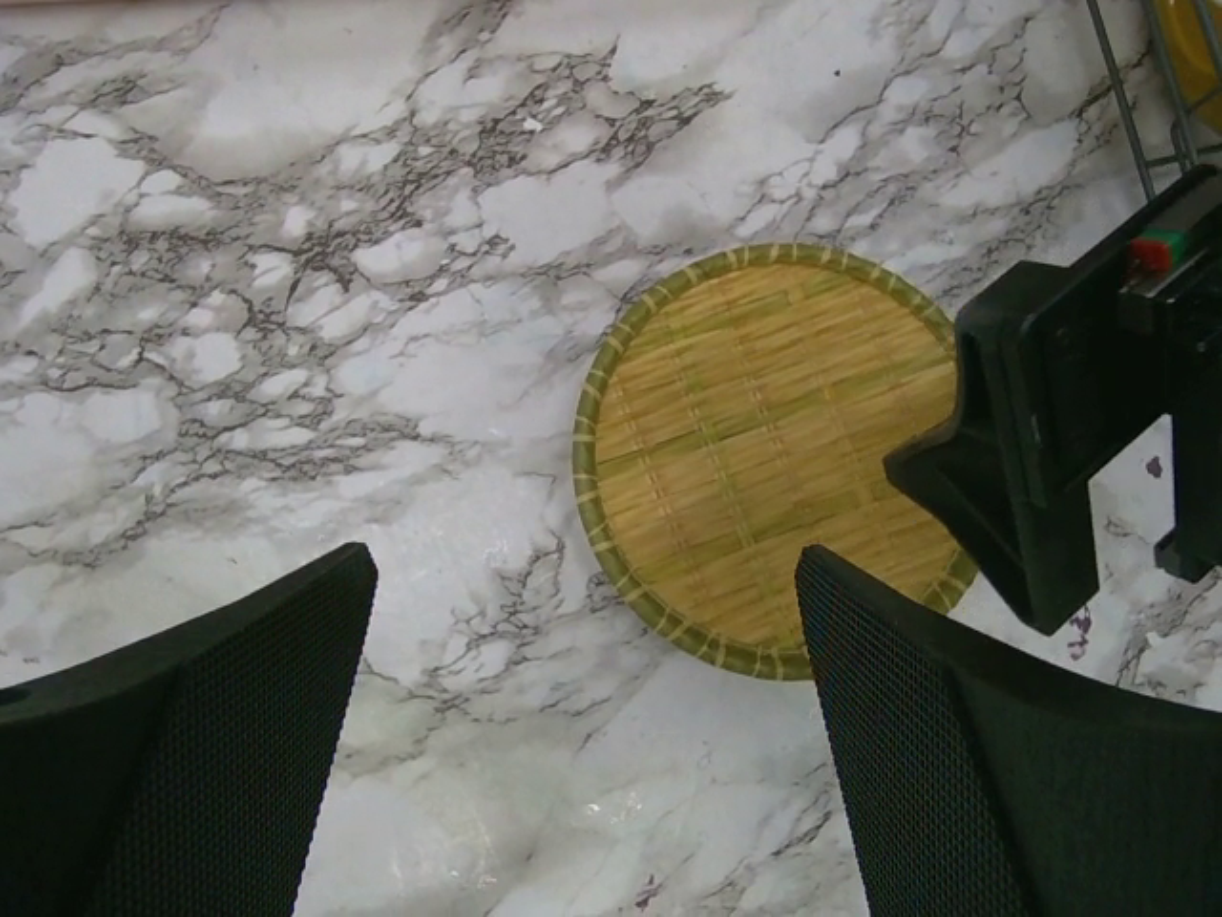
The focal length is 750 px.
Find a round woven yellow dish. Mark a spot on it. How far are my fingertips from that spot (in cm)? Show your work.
Where the fingertips would meet: at (584, 562), depth ≈ 14.9 cm
Round woven yellow dish: at (753, 390), depth ≈ 31.7 cm
Ahead = object depth − fingertip depth = 31.7 − 14.9 = 16.8 cm
Right of the fingertips ≈ 6.4 cm
Down from the fingertips ≈ -5.1 cm
Distance = √(ahead² + right² + down²) = √(16.8² + 6.4² + (-5.1)²) = 18.7 cm
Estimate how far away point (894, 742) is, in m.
0.098
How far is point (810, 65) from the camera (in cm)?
34.3
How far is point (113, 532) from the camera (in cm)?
30.9
